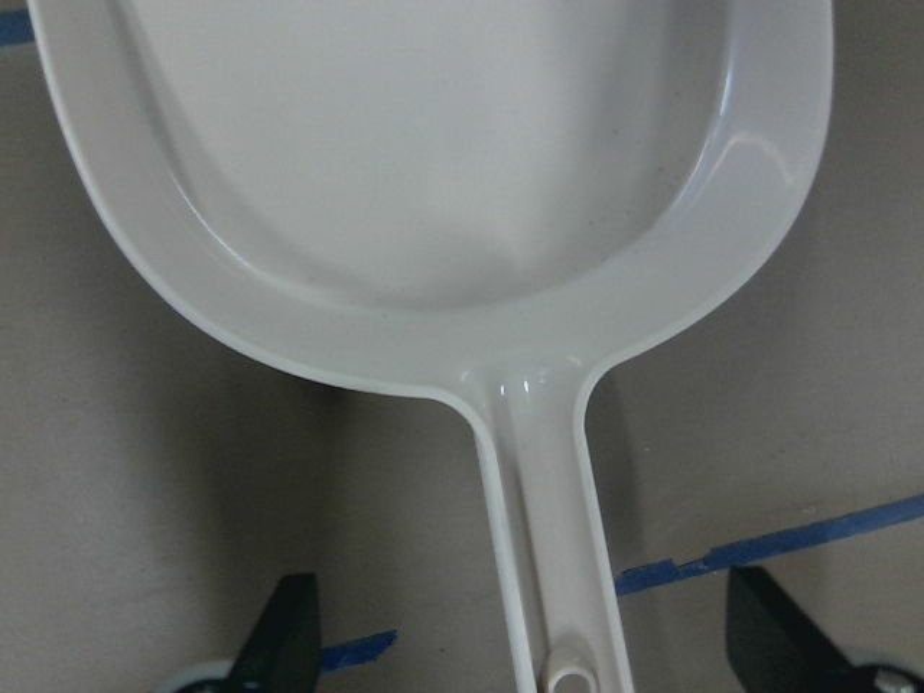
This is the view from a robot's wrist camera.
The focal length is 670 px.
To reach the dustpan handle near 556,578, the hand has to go right.
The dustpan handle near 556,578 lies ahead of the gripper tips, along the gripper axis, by 0.8 inches.
